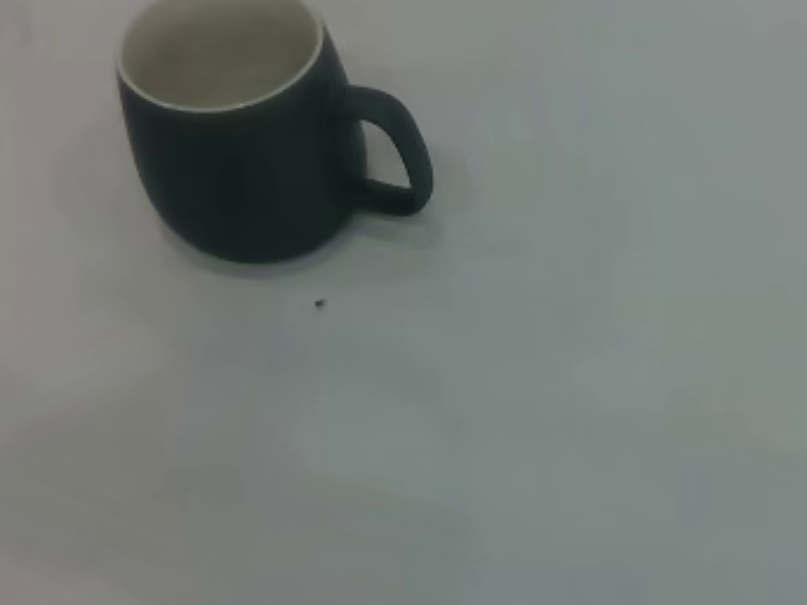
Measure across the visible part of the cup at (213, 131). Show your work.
Real span ≈ 9.2 cm
Edges: (134, 161), (346, 83)
Apparent span = √((346 − 134)² + (161 − 83)²) = 226 px
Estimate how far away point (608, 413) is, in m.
0.555
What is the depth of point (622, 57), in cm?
65.6
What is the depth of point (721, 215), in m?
0.605
